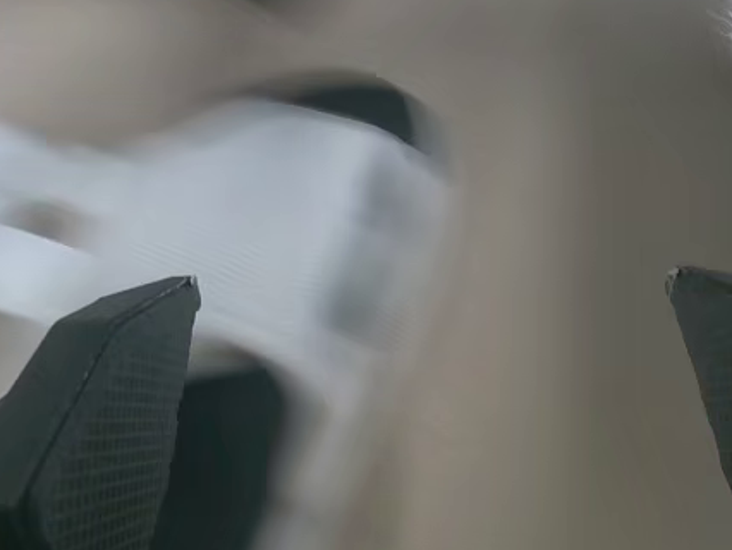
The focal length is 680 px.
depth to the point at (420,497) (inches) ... 7.0
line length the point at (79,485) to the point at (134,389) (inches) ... 0.6
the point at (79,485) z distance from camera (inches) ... 2.5
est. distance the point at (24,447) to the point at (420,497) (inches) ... 5.3
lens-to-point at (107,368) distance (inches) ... 2.8
